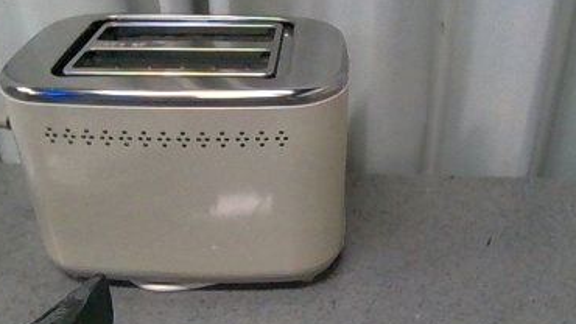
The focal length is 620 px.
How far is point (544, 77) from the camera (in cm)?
59.4
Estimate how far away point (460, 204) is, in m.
0.609
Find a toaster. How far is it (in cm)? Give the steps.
Location: (182, 137)
Opposite edges: (18, 150), (344, 154)
Size in pixels = √((344 − 18)² + (154 − 150)²) = 326 px
Real size ≈ 23.5 cm
Depth = focal length × real size ÷ size in pixels = 620 × 23.5 ÷ 326 = 44.7 cm
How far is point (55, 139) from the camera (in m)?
0.430
